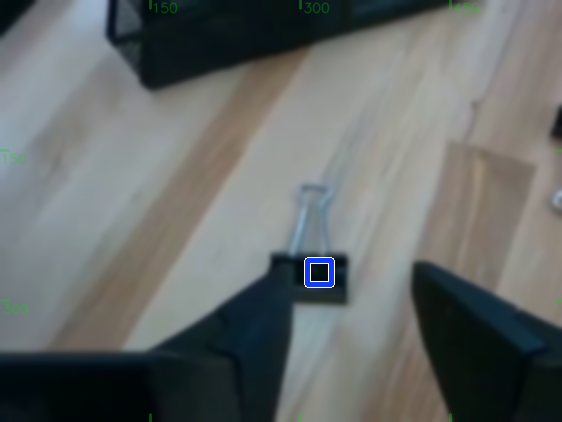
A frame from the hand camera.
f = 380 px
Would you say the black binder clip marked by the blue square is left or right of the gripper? left
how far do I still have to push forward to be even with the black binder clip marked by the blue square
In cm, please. 4.5
